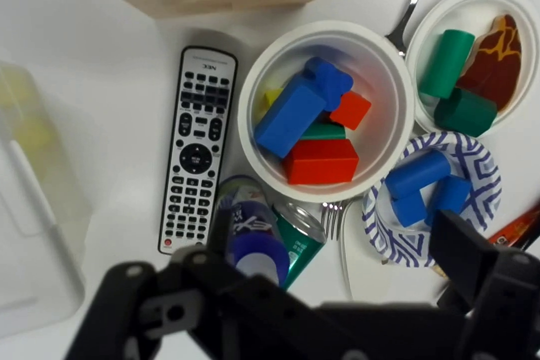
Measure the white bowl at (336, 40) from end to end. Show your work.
Real size ≈ 15.4 cm
Opposite edges: (280, 192), (370, 31)
Size in the image = √((370 − 280)² + (192 − 31)²) = 184 px
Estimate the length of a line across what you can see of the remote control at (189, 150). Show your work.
Real size ≈ 4.8 cm
Opposite edges: (170, 148), (221, 155)
Size in the image = √((221 − 170)² + (155 − 148)²) = 51 px
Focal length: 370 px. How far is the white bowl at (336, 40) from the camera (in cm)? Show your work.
Depth = focal length × real size ÷ size in the image = 370 × 15.4 ÷ 184 = 31.0 cm
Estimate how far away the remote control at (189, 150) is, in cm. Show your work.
Depth = focal length × real size ÷ size in the image = 370 × 4.8 ÷ 51 = 34.8 cm
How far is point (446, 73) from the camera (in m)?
0.353
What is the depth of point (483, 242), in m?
0.129
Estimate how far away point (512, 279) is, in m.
0.098
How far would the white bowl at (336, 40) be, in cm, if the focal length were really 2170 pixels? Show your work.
Depth = focal length × real size ÷ size in the image = 2170 × 15.4 ÷ 184 = 181.6 cm
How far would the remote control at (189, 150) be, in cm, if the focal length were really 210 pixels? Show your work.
Depth = focal length × real size ÷ size in the image = 210 × 4.8 ÷ 51 = 19.8 cm
